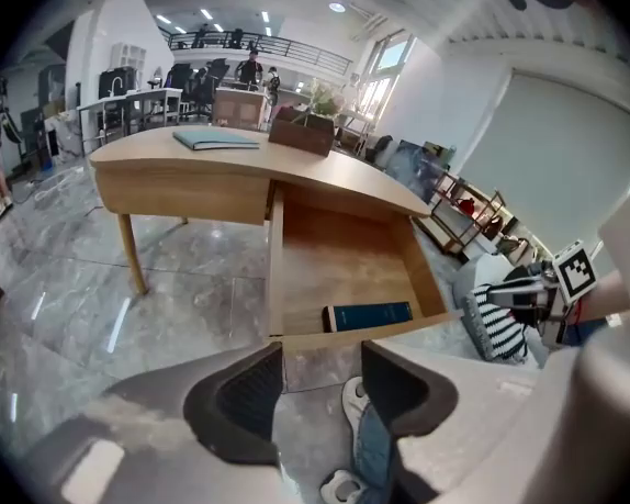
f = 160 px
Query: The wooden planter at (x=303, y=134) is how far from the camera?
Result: 43.7 cm
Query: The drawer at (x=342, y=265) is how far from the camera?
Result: 32.5 cm
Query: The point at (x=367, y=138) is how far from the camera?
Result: 289.7 cm
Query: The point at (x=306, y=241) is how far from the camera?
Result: 32.7 cm
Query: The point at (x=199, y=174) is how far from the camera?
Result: 23.9 cm
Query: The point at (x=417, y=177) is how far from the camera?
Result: 159.0 cm
